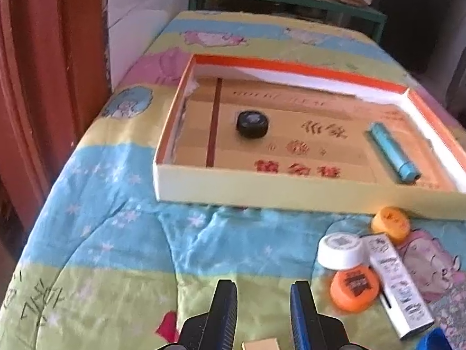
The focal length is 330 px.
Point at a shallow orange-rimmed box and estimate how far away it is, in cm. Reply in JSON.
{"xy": [191, 173], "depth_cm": 21.3}
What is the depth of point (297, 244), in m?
0.223
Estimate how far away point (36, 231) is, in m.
0.193
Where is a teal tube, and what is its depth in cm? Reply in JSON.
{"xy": [405, 168], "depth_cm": 29.5}
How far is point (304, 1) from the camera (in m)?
1.115
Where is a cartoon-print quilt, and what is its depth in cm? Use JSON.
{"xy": [114, 266], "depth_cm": 18.6}
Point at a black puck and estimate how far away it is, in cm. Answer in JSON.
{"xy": [252, 125], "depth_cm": 29.1}
